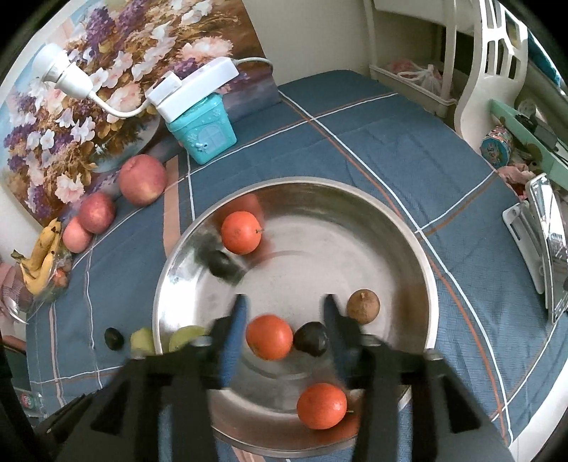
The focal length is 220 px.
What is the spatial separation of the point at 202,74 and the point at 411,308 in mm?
327

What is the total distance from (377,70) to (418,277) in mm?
471

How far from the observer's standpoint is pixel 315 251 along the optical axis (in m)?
0.191

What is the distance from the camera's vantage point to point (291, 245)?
0.199 m

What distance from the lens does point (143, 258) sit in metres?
0.232

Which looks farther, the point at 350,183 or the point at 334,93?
the point at 334,93

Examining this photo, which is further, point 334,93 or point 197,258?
point 334,93

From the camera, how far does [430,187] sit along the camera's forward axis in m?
0.191

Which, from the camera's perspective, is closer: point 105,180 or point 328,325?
point 328,325

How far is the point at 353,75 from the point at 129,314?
56.4 centimetres

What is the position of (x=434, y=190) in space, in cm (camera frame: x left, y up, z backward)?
(-16.3, 5.8, -18.8)

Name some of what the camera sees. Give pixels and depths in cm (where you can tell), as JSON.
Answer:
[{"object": "brown fruit", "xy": [363, 306], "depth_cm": 14.2}, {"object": "dark round fruit", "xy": [222, 265], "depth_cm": 20.4}, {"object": "small turquoise house-shaped tin", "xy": [202, 133], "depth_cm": 24.7}, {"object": "white plastic chair", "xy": [489, 68]}, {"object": "white power strip", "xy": [193, 88], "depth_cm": 20.1}, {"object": "floral painting", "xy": [107, 88]}]

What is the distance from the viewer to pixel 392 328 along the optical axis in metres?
0.143

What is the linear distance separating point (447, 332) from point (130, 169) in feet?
1.326

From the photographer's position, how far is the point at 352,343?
7.3 cm

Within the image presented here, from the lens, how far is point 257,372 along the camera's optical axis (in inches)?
6.12

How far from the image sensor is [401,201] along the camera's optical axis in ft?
0.629

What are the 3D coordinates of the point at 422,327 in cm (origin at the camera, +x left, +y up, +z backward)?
(-9.5, -5.7, -11.9)
